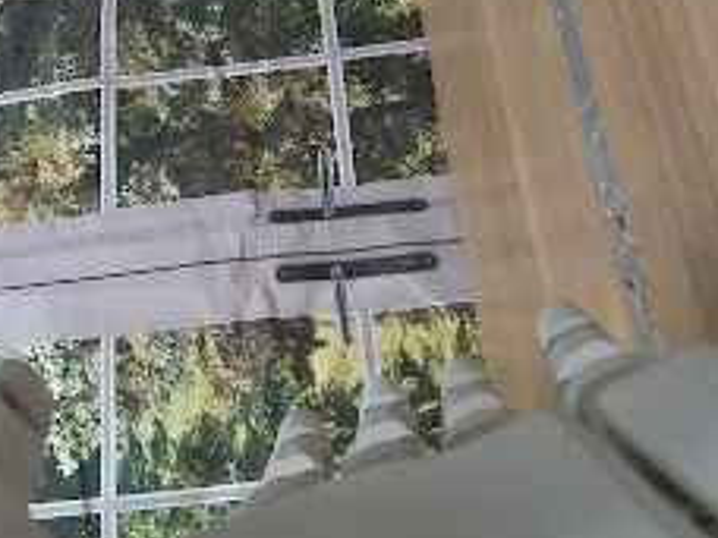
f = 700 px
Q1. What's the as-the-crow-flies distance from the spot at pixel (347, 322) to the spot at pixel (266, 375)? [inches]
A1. About 2.8 in.

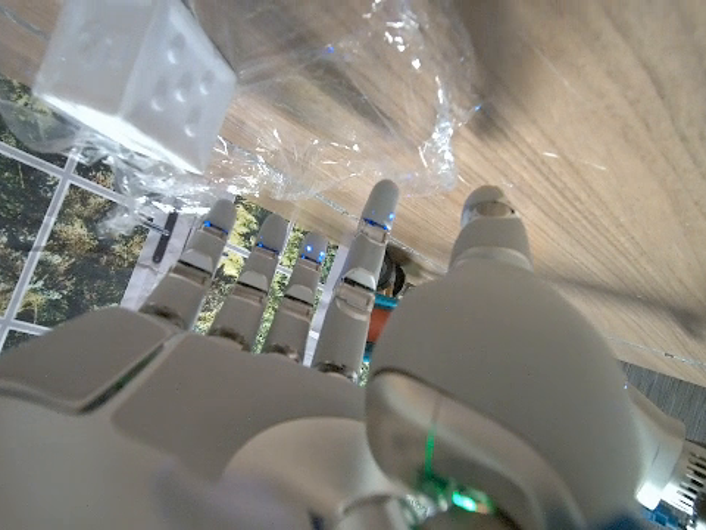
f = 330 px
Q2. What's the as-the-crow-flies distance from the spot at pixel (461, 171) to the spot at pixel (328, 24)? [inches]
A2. About 3.9 in.

